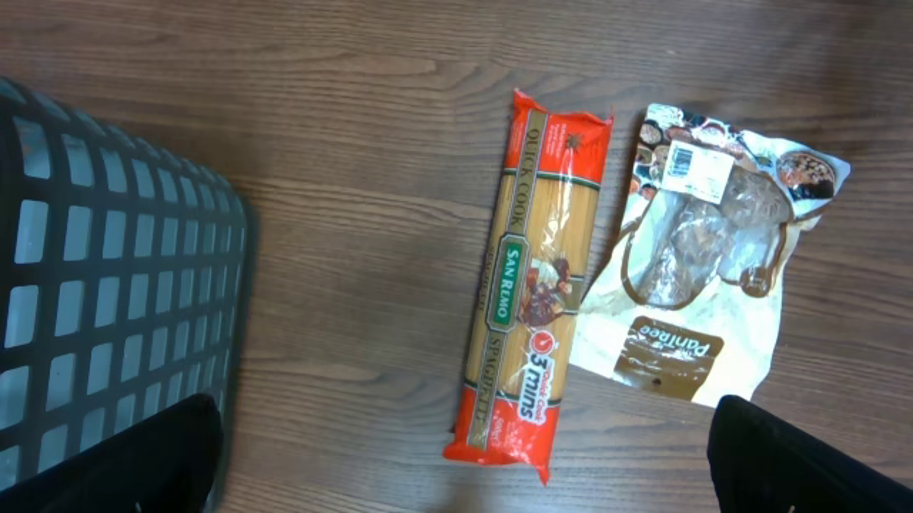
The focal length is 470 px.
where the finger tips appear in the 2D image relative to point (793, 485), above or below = Above.
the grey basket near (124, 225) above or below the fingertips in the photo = Above.
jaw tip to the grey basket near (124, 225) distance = 9 inches.
